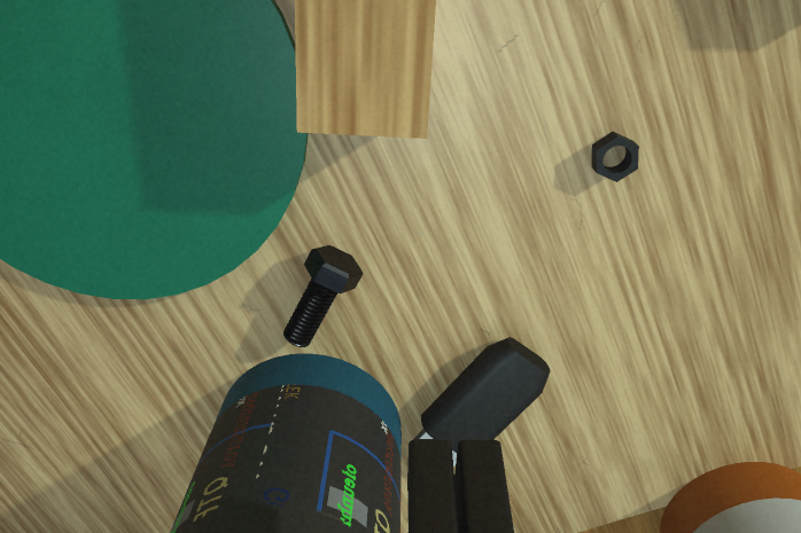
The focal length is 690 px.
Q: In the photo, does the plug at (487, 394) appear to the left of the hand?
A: No
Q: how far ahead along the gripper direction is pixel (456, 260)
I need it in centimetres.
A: 7.7 centimetres
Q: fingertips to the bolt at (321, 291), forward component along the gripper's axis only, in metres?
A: 0.068 metres
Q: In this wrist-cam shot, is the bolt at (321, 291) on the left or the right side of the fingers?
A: Left
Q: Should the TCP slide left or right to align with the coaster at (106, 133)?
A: Left
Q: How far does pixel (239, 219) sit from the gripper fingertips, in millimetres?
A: 90 millimetres
